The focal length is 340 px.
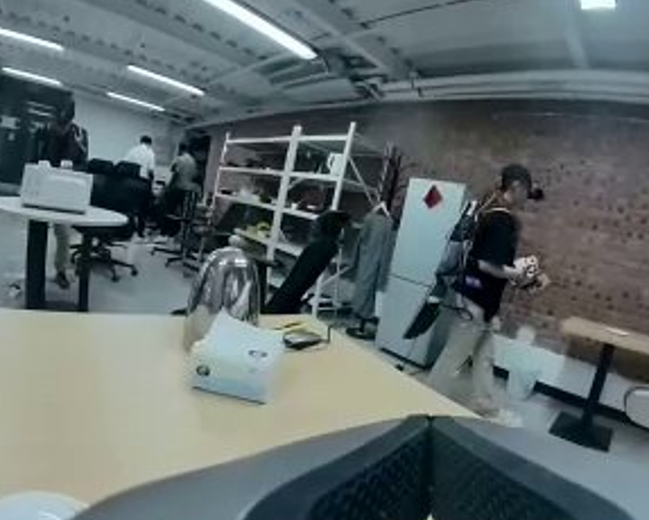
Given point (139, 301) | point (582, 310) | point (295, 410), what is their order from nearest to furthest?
point (295, 410), point (582, 310), point (139, 301)

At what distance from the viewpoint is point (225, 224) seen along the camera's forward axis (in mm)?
4016

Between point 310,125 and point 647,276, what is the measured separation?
14.389 feet

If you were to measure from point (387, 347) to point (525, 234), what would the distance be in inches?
60.04

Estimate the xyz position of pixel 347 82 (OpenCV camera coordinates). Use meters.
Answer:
(0.177, -1.975, 3.587)

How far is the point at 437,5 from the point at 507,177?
1.632 meters

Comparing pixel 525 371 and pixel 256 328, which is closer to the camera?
pixel 256 328

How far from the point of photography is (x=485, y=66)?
281.2cm

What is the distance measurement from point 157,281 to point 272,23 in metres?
2.719

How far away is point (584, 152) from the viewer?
2.133 metres

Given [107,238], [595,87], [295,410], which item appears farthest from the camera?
[107,238]

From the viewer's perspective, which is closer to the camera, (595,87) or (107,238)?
(595,87)

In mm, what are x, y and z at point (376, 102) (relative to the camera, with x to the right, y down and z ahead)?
(553, -1885, 3851)

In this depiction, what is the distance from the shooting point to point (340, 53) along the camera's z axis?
344.7 centimetres

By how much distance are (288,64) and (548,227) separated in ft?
11.208

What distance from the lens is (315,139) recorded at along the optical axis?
351.8 cm

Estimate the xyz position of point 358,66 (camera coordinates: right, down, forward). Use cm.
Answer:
(29.0, -216.4, 354.0)

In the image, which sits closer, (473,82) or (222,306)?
(222,306)

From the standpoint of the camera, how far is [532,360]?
2.361m

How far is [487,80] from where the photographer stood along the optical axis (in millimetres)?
2388

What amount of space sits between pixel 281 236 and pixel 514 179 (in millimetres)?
3044

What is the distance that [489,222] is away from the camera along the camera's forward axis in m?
1.589

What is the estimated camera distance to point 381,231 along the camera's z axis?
296.5cm
